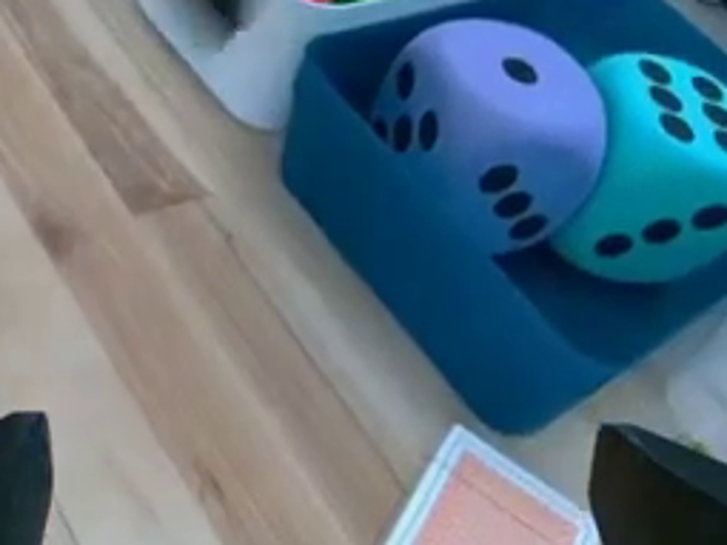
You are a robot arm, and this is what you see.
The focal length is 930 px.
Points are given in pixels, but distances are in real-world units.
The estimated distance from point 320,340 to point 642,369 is 0.160 meters.
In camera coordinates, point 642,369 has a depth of 0.451 meters.
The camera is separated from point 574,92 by 0.414 meters.
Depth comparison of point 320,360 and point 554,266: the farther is point 554,266.
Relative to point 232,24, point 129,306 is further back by 0.170 meters.
